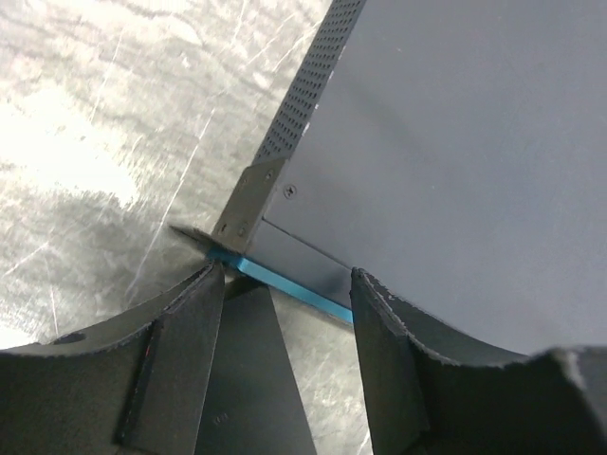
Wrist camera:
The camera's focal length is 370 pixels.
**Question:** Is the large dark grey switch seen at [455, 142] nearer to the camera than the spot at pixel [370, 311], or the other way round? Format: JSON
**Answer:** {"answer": "spot at pixel [370, 311]"}

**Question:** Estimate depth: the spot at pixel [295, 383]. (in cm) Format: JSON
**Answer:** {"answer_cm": 17.1}

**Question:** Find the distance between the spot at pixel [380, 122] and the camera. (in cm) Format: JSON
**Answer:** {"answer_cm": 16.3}

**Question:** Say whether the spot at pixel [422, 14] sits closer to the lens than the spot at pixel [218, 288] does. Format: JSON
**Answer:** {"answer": false}

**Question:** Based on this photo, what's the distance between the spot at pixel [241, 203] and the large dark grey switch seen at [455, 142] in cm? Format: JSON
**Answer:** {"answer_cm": 11.6}

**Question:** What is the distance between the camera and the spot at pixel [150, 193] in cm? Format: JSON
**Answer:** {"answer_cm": 15.7}

